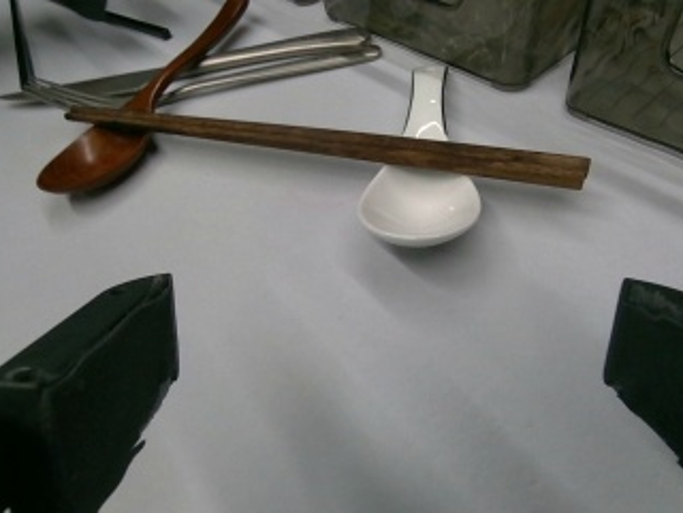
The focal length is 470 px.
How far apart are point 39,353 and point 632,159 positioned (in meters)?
0.20

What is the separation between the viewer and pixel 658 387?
71mm

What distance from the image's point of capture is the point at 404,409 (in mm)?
134

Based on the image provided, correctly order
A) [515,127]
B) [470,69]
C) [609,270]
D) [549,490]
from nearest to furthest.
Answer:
[549,490] → [609,270] → [515,127] → [470,69]

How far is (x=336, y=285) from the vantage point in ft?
0.54

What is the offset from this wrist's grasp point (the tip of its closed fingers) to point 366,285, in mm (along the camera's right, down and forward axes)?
(-1, 4, 51)

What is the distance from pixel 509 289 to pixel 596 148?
7.9 centimetres

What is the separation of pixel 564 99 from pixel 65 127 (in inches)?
10.46

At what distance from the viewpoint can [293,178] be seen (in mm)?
204

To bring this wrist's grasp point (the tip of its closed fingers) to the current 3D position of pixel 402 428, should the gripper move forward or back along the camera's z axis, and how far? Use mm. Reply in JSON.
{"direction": "forward", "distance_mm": 18}

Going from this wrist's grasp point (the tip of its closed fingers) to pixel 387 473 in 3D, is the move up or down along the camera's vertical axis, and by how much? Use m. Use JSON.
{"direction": "down", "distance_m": 0.052}

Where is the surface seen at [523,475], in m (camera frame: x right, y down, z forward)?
(0.047, 0.056, 0.118)

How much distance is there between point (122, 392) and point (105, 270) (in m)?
0.14

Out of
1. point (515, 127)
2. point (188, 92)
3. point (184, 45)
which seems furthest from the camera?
point (184, 45)

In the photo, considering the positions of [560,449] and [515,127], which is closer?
[560,449]

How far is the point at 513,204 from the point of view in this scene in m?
0.17

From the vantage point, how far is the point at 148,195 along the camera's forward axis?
0.21 meters

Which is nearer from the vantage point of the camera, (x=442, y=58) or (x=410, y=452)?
(x=410, y=452)

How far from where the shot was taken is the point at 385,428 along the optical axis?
0.431 ft

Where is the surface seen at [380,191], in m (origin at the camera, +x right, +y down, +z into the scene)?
(0.015, -0.024, 0.174)

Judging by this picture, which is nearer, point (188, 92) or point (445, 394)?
point (445, 394)

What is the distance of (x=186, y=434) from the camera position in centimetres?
14.0

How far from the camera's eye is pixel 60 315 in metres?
0.18

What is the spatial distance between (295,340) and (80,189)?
0.13 m

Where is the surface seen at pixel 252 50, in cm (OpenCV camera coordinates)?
(-5.2, -12.1, 27.2)

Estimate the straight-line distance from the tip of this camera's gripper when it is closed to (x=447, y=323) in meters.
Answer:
0.05
